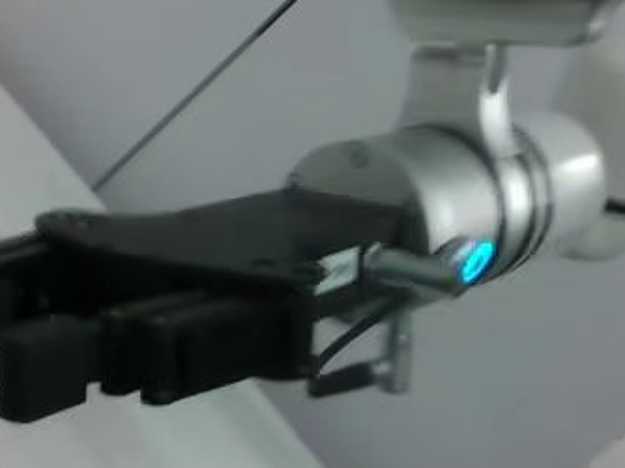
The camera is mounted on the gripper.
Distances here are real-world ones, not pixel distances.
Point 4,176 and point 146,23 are 207 millimetres apart.
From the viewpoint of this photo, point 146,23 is 824 millimetres away.
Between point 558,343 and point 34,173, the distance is 372 millimetres.
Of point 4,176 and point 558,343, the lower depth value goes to point 4,176.
